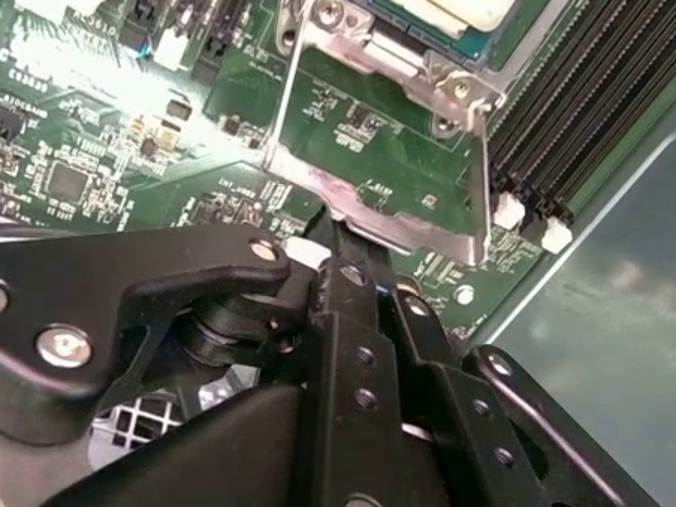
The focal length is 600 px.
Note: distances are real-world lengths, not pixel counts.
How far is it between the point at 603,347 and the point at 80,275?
0.189 metres

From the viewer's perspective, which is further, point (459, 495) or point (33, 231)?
point (33, 231)

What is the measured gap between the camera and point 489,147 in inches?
7.73

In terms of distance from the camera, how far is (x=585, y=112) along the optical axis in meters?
0.194

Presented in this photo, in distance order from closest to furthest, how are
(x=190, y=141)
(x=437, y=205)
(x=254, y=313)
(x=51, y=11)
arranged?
(x=254, y=313), (x=51, y=11), (x=190, y=141), (x=437, y=205)

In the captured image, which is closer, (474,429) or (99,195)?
(474,429)

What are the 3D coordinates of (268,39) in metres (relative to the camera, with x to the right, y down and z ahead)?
(-0.020, -0.062, 0.174)

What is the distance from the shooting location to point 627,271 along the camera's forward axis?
19.1cm

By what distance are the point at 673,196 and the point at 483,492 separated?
0.482 ft

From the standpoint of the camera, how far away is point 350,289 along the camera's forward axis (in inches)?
4.84

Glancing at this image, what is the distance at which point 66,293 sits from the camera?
7.6 centimetres

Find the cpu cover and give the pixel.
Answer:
(400,222)

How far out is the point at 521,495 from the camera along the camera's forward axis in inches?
3.09

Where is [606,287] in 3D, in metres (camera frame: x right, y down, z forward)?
(0.087, 0.011, 0.196)

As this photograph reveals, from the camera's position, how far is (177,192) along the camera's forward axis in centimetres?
19.6

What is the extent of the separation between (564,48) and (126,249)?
14.9 centimetres

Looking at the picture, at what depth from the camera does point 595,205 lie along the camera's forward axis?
21.0cm

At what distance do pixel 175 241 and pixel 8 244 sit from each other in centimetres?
3.0
